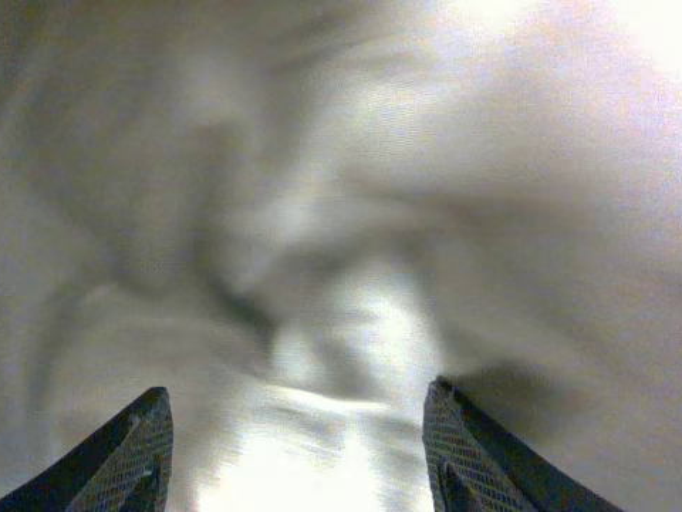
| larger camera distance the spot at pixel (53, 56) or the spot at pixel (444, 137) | the spot at pixel (53, 56) |
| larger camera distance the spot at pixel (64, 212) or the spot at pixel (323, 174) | the spot at pixel (64, 212) |
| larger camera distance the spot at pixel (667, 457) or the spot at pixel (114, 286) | the spot at pixel (114, 286) |
